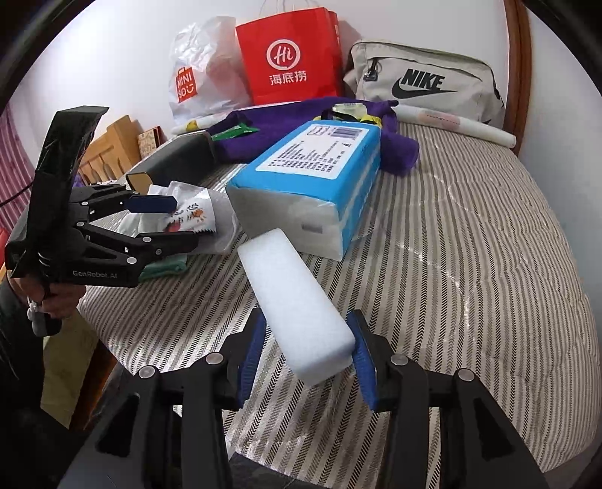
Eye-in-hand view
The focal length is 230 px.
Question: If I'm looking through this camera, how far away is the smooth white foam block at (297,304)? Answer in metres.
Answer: It's roughly 0.103 m from the lens.

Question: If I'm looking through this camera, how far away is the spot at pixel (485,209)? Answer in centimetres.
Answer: It's about 19.7 cm away.

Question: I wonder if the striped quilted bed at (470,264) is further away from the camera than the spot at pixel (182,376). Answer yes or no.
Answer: Yes.

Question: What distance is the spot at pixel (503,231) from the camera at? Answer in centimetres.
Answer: I'd say 17.7 cm.

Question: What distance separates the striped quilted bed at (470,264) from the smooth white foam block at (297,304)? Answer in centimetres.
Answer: Close to 15.0 cm.

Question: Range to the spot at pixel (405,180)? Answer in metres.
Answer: It's about 0.239 m away.

